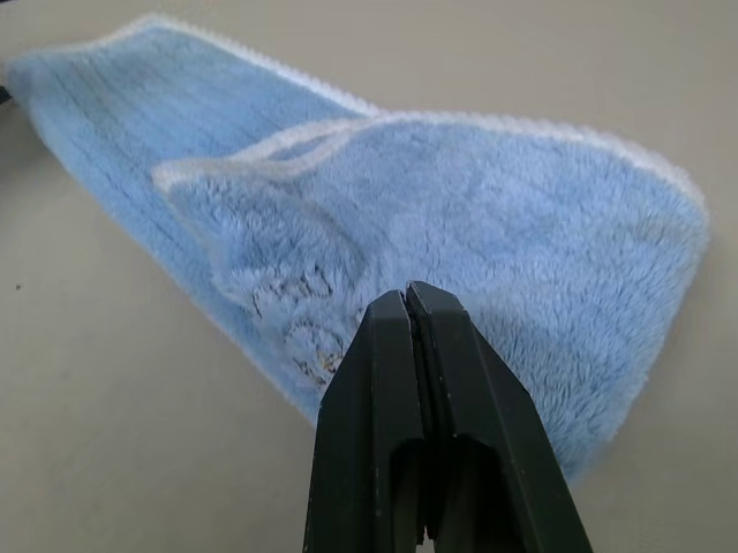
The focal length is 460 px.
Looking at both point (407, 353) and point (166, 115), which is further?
point (166, 115)

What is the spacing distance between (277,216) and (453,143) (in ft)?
0.197

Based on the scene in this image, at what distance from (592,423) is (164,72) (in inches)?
8.96

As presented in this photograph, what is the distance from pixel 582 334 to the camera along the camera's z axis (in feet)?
0.312

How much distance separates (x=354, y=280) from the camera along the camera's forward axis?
11.1 centimetres

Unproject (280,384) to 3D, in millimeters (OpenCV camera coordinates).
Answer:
(-21, 28, 117)

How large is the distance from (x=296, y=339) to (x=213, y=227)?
0.107 ft

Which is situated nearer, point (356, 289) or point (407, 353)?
point (407, 353)

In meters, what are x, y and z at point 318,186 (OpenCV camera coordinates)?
(-0.013, -0.027, 0.134)

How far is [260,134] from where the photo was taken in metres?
0.175

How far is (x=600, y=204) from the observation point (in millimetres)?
112

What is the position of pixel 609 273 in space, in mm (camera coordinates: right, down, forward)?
(55, -1, 102)

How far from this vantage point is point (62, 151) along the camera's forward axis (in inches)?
7.39

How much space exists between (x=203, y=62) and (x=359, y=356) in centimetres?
20.4

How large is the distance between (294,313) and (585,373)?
0.207ft

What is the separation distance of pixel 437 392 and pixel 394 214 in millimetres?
69

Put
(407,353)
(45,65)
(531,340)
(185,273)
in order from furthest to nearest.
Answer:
(45,65)
(185,273)
(531,340)
(407,353)

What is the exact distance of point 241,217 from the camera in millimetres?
107

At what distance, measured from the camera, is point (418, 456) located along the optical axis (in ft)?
0.191

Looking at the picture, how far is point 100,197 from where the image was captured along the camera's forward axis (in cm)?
17.6

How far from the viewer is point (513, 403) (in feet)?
0.210

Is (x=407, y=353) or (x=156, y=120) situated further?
(x=156, y=120)

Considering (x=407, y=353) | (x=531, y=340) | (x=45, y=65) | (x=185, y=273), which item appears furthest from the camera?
(x=45, y=65)
